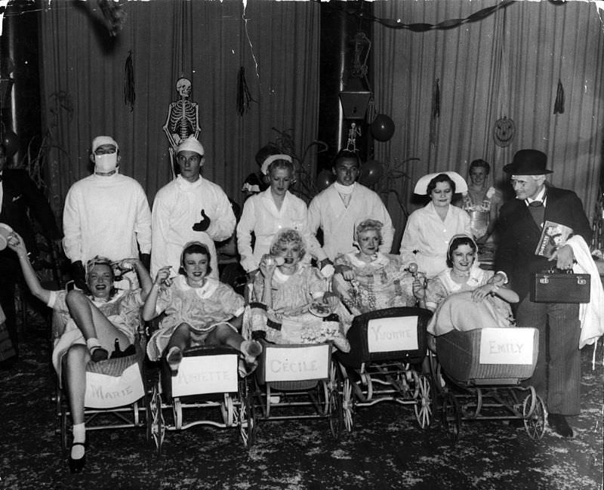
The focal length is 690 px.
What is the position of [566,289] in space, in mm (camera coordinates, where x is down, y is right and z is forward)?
(295, 1751, 4570)

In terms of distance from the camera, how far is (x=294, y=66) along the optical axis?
9953 mm

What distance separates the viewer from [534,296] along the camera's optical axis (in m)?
4.64

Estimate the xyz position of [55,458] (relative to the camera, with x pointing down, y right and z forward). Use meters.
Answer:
(1.36, -1.57, 4.39)

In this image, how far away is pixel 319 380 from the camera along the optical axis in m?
4.76

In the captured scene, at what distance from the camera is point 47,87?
31.0 feet

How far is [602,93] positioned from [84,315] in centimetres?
871

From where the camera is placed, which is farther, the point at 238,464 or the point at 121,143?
the point at 121,143

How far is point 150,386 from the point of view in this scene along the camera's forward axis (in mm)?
5637

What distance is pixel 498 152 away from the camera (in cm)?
1025

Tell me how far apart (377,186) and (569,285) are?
5.23 meters

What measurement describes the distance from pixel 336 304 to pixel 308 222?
4.18 ft

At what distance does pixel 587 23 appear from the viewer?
9.91 m

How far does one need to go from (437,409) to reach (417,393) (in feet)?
0.60

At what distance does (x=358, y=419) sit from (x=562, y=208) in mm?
2112

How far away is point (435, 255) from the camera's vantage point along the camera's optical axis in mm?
5574

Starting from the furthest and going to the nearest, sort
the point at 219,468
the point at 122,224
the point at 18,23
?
the point at 18,23 → the point at 122,224 → the point at 219,468

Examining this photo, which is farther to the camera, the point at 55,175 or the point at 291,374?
the point at 55,175

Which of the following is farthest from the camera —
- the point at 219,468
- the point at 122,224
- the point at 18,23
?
the point at 18,23

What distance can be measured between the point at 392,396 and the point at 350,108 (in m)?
4.57

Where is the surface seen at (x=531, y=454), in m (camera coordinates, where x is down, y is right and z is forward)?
(1.36, 1.49, 4.49)

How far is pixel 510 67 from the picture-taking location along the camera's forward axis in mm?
10039

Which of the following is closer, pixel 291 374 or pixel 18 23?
pixel 291 374
